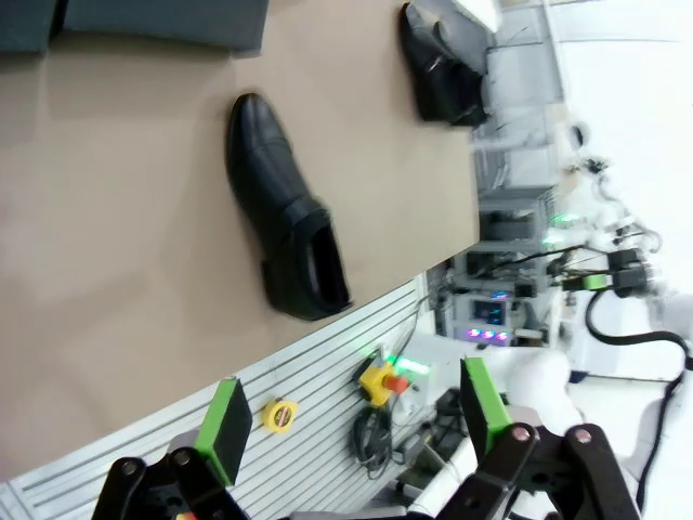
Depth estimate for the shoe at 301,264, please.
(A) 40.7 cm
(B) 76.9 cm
A
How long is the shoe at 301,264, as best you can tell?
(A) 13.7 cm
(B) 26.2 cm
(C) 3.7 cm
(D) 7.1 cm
B
